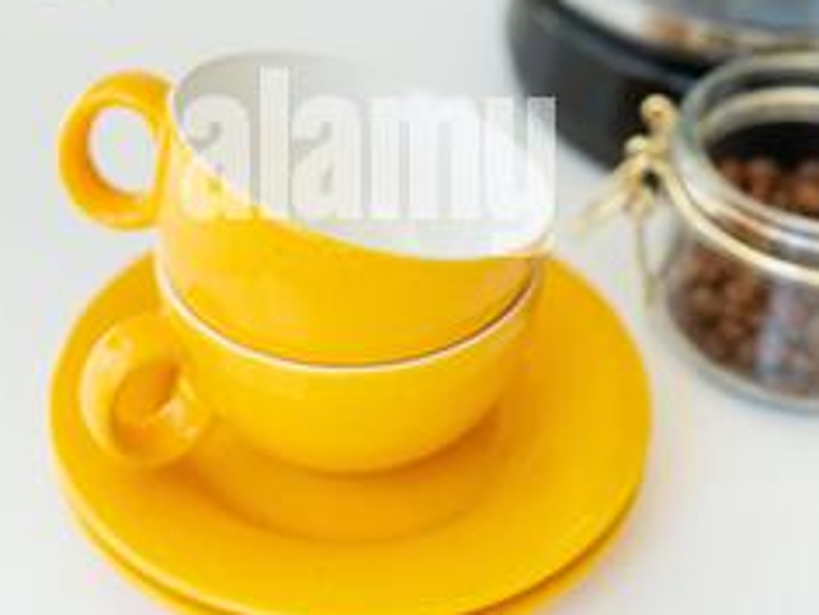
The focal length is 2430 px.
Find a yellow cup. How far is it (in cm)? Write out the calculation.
Location: (321, 206)
Edges: (60, 140), (539, 258)
Size in the image = sqrt((539 - 60)^2 + (258 - 140)^2) = 493 px
True size: about 11.9 cm
Depth = focal length * true size / size in the image = 2430 * 11.9 / 493 = 58.7 cm
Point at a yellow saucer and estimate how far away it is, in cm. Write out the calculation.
Location: (386, 515)
Edges: (88, 522), (643, 460)
Size in the image = sqrt((643 - 88)^2 + (522 - 460)^2) = 558 px
True size: about 13.6 cm
Depth = focal length * true size / size in the image = 2430 * 13.6 / 558 = 59.2 cm
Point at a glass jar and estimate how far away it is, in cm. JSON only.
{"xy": [810, 224], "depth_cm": 61.8}
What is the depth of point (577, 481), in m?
0.596
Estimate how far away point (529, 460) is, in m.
0.604
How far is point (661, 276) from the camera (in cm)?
67.8
